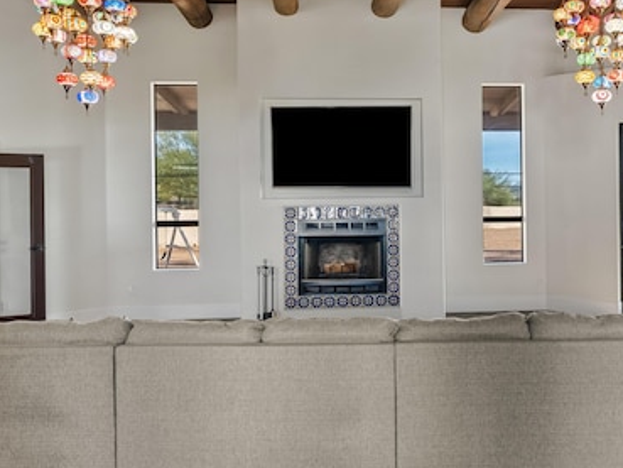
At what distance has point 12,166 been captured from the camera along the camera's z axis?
22.8 feet

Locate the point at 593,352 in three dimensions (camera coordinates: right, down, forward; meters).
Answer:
(1.28, 0.54, 2.43)

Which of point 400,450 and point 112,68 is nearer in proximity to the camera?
point 400,450

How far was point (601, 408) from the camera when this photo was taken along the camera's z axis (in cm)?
243

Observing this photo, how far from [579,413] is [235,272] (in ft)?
18.3

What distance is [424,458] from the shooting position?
2578 millimetres

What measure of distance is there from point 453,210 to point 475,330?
4.88m

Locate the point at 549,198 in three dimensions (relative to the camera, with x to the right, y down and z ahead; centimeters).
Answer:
(318, -47, 712)

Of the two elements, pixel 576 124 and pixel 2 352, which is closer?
pixel 2 352

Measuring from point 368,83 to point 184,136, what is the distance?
8.38ft

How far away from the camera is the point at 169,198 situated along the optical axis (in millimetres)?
7648

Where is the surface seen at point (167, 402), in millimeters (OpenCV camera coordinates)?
(-619, 747, 2723)

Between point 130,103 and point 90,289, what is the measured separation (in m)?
2.36

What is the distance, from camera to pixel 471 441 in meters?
2.54

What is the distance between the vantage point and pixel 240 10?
661 cm

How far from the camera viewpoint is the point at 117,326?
282cm

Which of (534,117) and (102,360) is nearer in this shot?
(102,360)

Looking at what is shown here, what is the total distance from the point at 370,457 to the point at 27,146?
19.9 feet

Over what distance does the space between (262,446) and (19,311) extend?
5.54 meters

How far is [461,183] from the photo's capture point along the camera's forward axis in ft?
23.7

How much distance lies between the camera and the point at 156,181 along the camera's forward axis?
763 cm
